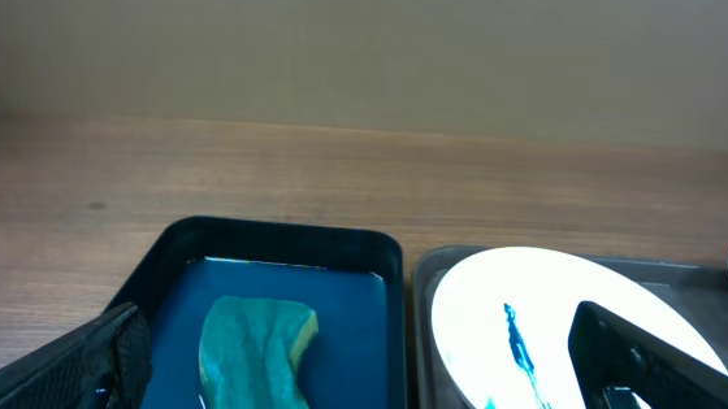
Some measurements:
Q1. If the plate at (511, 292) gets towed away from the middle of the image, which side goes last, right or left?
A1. left

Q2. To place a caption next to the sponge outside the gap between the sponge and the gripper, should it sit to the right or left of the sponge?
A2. left

